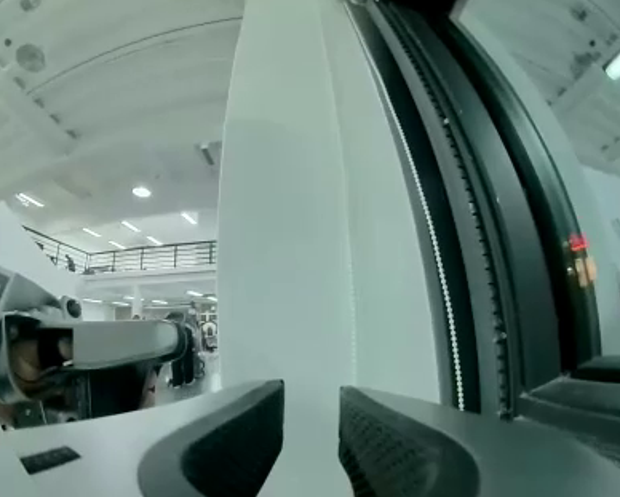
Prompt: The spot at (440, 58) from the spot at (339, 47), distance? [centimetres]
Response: 19.3 centimetres

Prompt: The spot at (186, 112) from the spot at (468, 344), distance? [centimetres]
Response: 208.4 centimetres

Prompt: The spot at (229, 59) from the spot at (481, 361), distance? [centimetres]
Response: 184.5 centimetres

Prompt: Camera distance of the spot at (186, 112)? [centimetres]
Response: 159.5 centimetres

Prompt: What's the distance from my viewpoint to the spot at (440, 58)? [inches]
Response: 11.6 inches

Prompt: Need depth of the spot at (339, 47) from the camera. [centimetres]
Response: 39.2 centimetres

